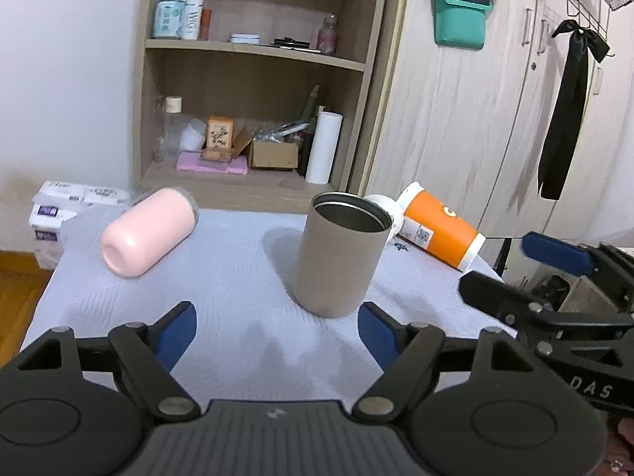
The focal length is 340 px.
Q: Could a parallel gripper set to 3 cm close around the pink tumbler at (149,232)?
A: No.
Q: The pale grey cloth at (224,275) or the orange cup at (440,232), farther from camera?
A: The orange cup.
